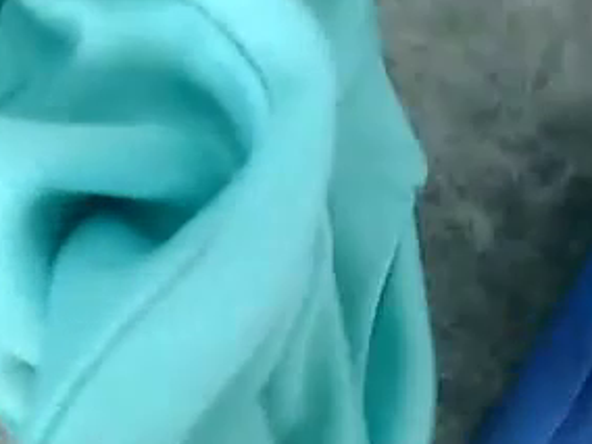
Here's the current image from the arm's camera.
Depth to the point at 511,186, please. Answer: 172 mm
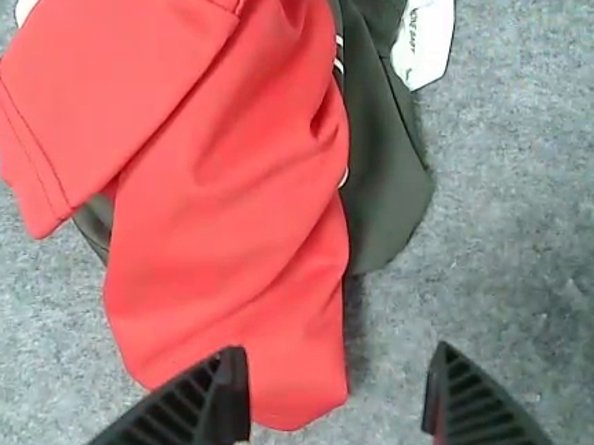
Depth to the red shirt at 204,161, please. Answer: 207 mm
